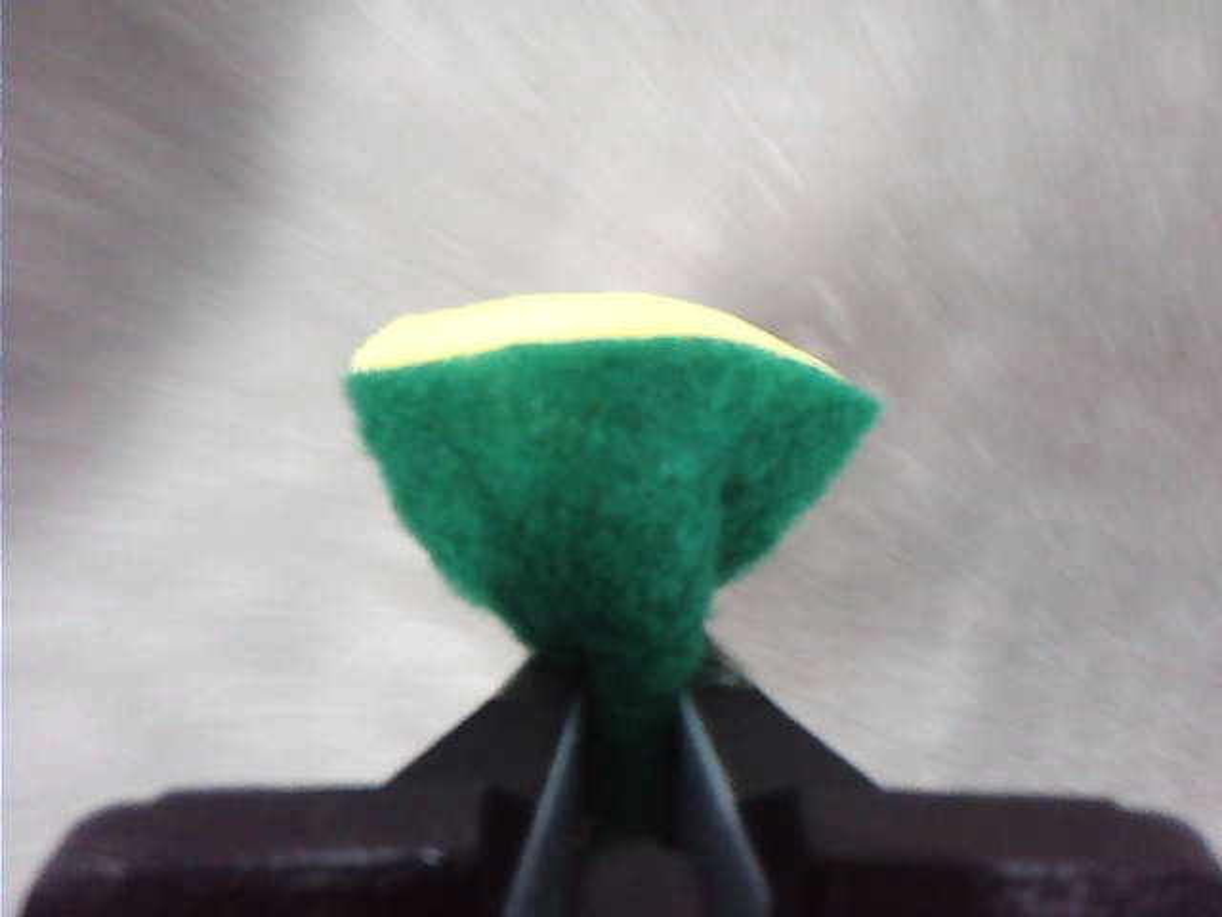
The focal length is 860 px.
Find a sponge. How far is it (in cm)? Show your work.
Position in the image: (592, 457)
Edge pixels: (351, 372), (717, 587)
Size in pixels = sqrt((717 - 351)^2 + (587 - 372)^2) = 424 px
Physical size ≈ 5.5 cm
Distance from the camera = focal length * physical size / size in pixels = 860 * 5.5 / 424 = 11.2 cm
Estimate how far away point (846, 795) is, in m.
0.072
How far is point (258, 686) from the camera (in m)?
0.215
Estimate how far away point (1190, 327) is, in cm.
21.4
